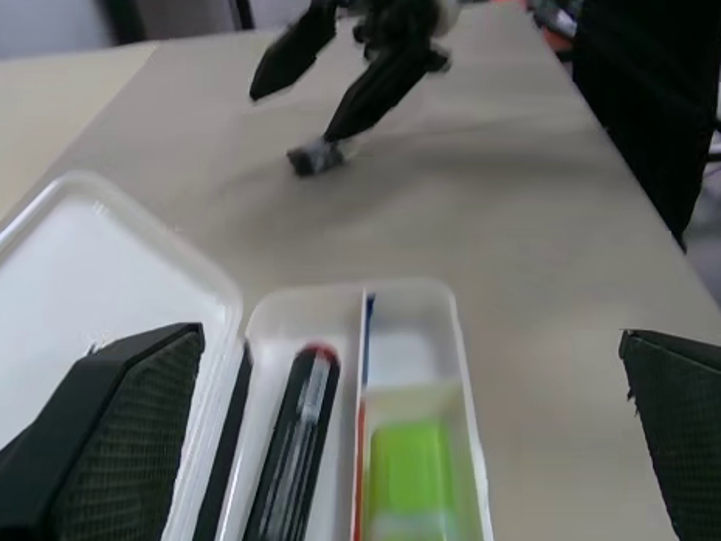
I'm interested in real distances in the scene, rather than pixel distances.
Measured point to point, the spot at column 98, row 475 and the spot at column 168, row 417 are 0.8 inches apart.
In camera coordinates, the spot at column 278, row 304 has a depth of 11.4 inches.
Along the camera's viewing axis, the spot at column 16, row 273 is 7.7 inches out.
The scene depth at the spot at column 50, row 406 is 2.7 inches.
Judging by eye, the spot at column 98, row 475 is 2.5 inches from the camera.
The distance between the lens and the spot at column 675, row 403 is 3.3 inches.
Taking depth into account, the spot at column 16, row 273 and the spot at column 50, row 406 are 5.9 inches apart.
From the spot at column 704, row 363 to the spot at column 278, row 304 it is 9.0 inches.
